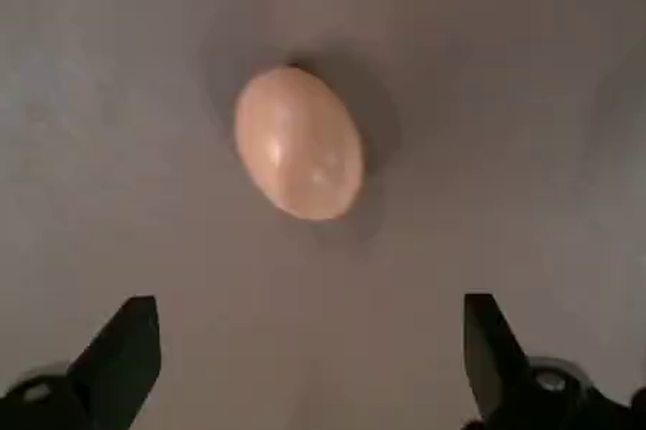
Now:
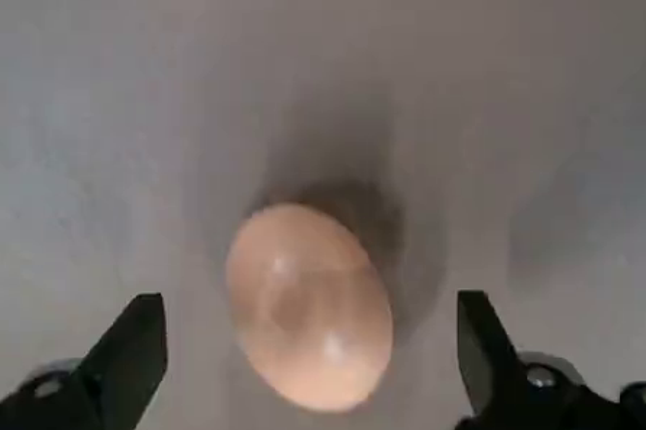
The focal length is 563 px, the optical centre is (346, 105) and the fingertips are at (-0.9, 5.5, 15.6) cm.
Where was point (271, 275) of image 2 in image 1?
[272, 129]
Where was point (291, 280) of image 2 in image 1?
[287, 131]
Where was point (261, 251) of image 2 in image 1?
[263, 109]
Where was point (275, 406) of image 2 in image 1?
[273, 219]
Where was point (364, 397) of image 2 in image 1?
[342, 210]
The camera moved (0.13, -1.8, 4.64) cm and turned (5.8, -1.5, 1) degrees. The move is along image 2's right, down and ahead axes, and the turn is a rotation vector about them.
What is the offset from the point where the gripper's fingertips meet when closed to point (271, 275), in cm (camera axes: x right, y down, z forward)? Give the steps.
In image 1: (272, 129)
Lens distortion: small
Without the rotation = (272, 129) rotated by (-5.8, 1.5, -1) degrees = (287, 188)
Disparity in y = 188 - 275 = -87 px
Pixels from centre = 188 - 105 = 83 px
Depth = (focal length * move down - pixels from centre * move ahead) / disparity = (563 * (-1.8) - 83 * 4.64) / (-87) = (-1013.4 - 385.12) / (-87) = -1398.52 / (-87) = 16.1 cm
Right of the camera = (x - centre x) * depth / focal length = (271 - 346) * 16.1 / 563 = -2.1 cm
Down from the camera = (y - centre y) * depth / focal length = (275 - 105) * 16.1 / 563 = 4.9 cm
Offset = (right, down, depth) - fingertips = (-2.1, 4.9, 16.1) - (-0.9, 5.5, 15.6) = (-1.2, -0.6, 0.5) cm
Between the fingers? maybe
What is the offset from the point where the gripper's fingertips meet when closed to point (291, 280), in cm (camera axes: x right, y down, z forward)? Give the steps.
In image 1: (287, 131)
Lens distortion: small
Without the rotation = (287, 131) rotated by (-5.8, 1.5, -1) degrees = (302, 189)
Disparity in y = 189 - 280 = -91 px
Pixels from centre = 189 - 105 = 84 px
Depth = (focal length * move down - pixels from centre * move ahead) / disparity = (563 * (-1.8) - 84 * 4.64) / (-91) = (-1013.4 - 389.76) / (-91) = -1403.16 / (-91) = 15.4 cm
Right of the camera = (x - centre x) * depth / focal length = (291 - 346) * 15.4 / 563 = -1.5 cm
Down from the camera = (y - centre y) * depth / focal length = (280 - 105) * 15.4 / 563 = 4.8 cm
Offset = (right, down, depth) - fingertips = (-1.5, 4.8, 15.4) - (-0.9, 5.5, 15.6) = (-0.6, -0.7, -0.2) cm
Between the fingers? yes
